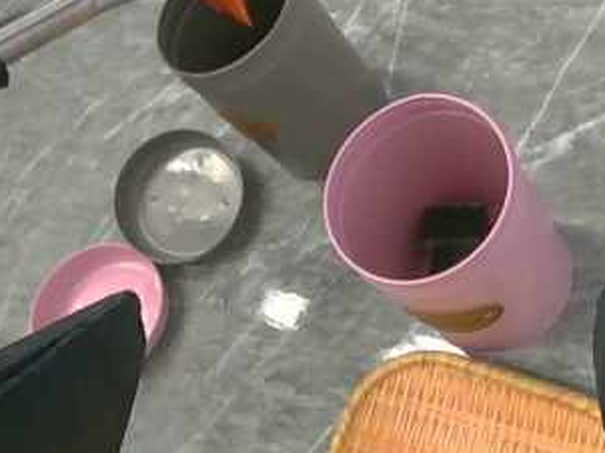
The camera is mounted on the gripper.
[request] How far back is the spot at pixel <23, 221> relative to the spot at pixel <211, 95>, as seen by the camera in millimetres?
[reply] About 247 mm.
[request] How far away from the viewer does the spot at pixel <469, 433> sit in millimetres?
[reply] The camera is 482 mm from the spot at pixel <469, 433>.
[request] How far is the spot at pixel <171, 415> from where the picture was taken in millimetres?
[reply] It's roughly 609 mm from the lens.
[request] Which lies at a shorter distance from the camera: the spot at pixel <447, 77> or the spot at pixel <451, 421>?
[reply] The spot at pixel <451, 421> is the nearer one.
